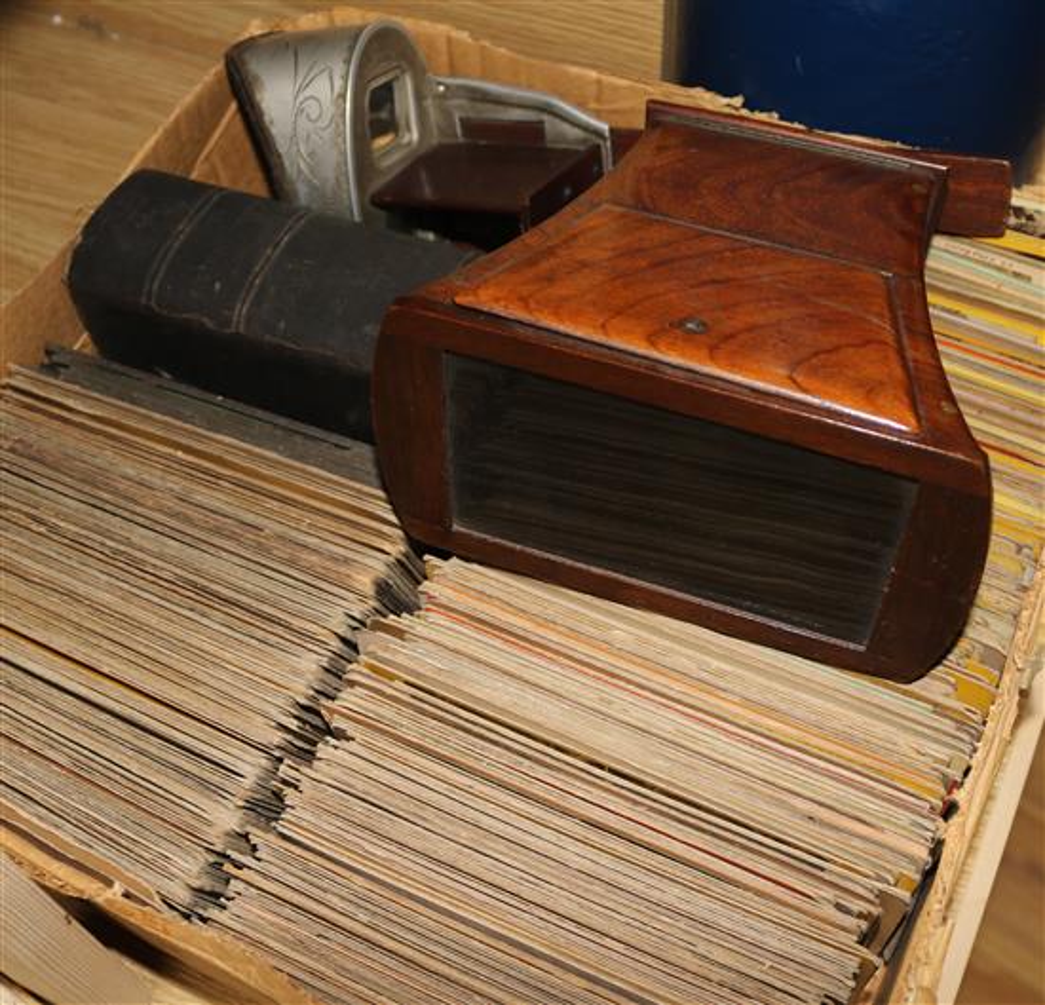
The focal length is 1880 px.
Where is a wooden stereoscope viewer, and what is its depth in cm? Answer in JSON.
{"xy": [709, 394], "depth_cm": 53.0}
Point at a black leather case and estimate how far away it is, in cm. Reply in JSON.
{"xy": [246, 293], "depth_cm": 66.1}
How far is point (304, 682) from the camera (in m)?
0.59
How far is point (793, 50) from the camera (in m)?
0.69
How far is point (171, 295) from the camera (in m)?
0.67
